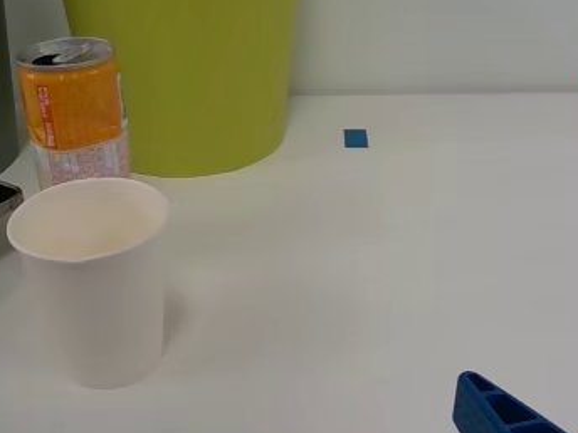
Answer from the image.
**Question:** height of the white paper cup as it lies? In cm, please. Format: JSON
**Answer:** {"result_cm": 8.2}

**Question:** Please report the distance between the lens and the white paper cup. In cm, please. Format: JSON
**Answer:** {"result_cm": 33.4}

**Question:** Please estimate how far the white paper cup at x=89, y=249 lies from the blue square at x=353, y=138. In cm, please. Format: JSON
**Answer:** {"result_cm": 28.7}

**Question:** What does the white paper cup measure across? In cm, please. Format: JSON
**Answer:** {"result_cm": 5.7}

